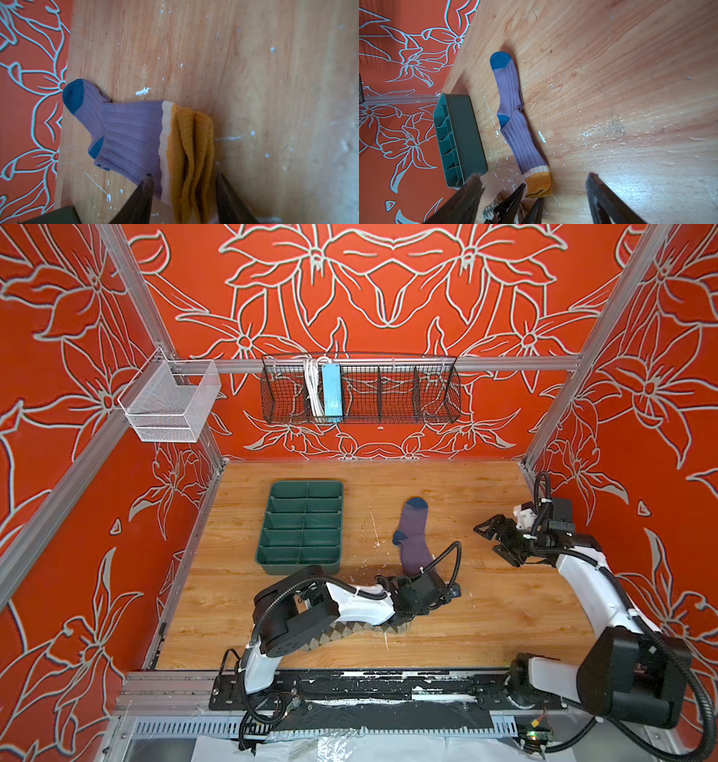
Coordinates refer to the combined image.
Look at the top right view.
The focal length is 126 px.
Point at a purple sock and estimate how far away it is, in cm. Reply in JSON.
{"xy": [514, 120], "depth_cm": 30.8}
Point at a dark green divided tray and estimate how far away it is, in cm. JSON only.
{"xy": [467, 131], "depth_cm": 43.9}
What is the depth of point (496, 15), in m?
0.335
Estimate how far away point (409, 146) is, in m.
0.683
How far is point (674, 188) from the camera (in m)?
0.145
